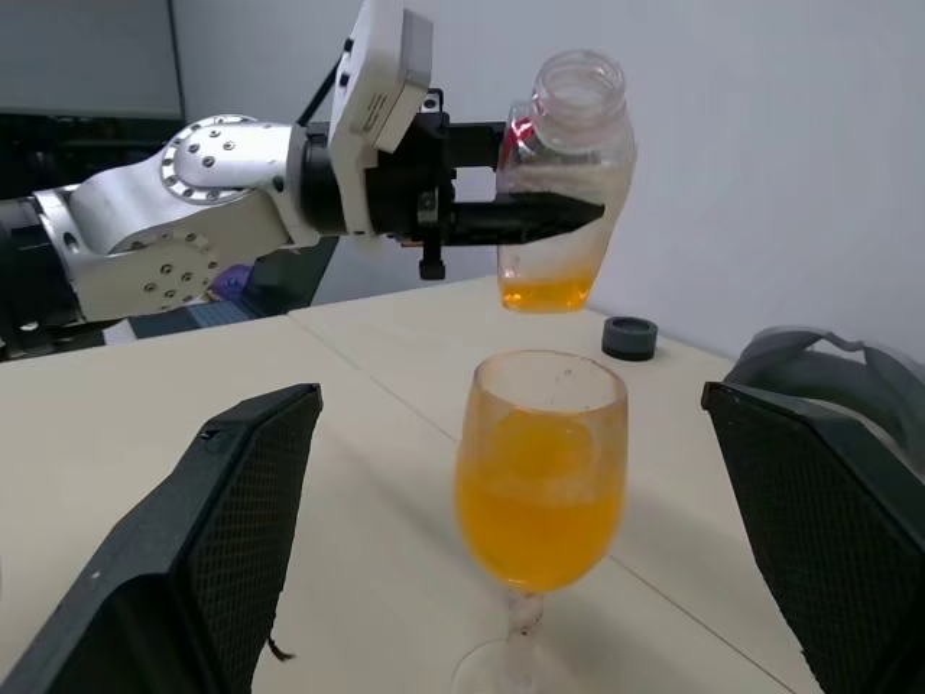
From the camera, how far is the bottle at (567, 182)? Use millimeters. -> Around 253 millimeters.
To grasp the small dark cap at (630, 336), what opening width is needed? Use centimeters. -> 6.2 centimeters
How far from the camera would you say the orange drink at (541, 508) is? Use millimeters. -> 216 millimeters from the camera.
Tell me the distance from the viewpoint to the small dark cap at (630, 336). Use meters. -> It's roughly 0.668 meters from the lens.
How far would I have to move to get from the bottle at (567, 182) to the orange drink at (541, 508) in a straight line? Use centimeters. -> 14.1 centimeters or so.
